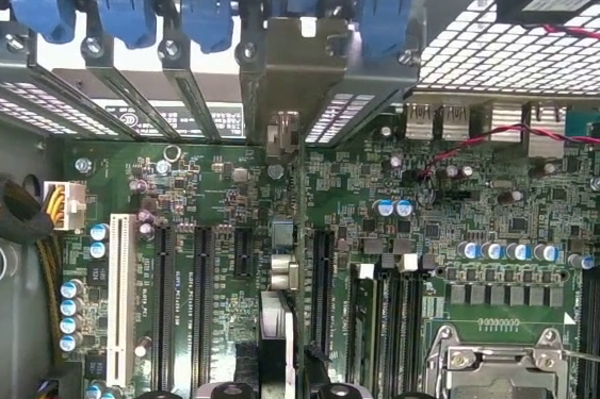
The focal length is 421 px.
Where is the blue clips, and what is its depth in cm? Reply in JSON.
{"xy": [206, 3], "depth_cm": 9.5}
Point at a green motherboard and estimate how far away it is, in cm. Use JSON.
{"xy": [450, 211], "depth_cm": 21.8}
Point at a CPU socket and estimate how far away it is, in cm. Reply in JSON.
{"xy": [500, 376], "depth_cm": 21.7}
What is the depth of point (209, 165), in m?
0.218
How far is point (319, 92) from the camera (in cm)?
12.5
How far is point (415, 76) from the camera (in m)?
0.110
